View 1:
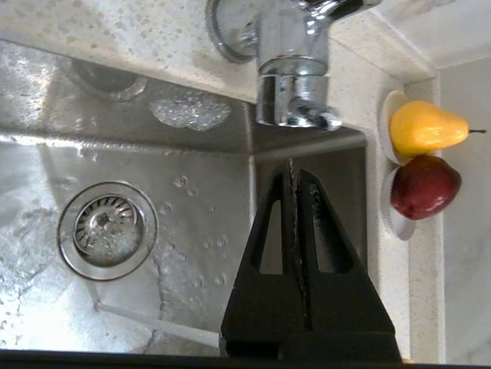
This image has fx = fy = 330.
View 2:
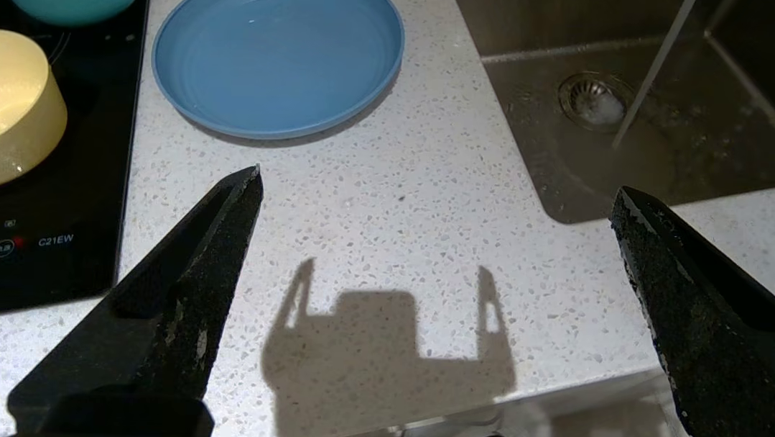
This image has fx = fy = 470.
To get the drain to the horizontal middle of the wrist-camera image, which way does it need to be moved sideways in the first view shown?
right
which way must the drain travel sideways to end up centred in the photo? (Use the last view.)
left
